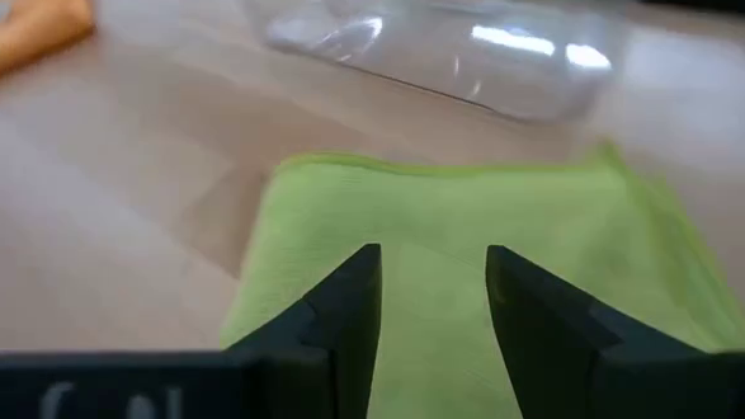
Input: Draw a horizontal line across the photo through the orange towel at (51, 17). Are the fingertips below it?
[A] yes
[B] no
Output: [A]
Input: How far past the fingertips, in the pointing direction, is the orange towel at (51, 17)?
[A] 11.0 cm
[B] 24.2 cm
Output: [B]
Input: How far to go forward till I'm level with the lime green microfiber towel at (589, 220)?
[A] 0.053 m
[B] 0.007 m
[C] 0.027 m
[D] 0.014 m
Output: [A]
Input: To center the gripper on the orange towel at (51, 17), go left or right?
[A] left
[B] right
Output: [A]
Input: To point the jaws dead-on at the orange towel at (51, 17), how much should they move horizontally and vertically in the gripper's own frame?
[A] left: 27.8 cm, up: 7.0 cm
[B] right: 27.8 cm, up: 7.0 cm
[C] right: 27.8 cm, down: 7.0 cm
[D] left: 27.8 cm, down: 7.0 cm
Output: [A]
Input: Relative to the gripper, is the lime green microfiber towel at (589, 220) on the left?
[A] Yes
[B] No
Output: [B]
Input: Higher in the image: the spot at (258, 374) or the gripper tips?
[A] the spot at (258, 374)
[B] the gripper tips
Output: [B]
